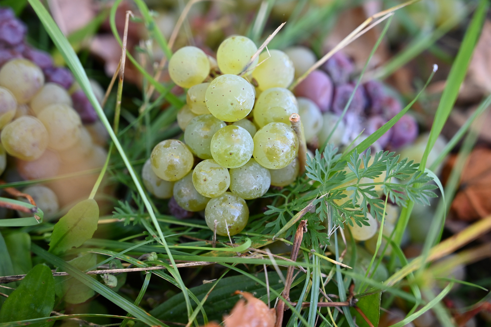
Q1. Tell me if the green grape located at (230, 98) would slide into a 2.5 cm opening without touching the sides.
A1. Yes.

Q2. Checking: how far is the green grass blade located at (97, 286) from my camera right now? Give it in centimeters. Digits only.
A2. 11

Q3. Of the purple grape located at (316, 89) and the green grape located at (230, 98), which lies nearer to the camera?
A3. green grape

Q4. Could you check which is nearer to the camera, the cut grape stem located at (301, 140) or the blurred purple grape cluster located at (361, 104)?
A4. cut grape stem

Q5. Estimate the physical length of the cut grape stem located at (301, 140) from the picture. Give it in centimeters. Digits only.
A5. 2

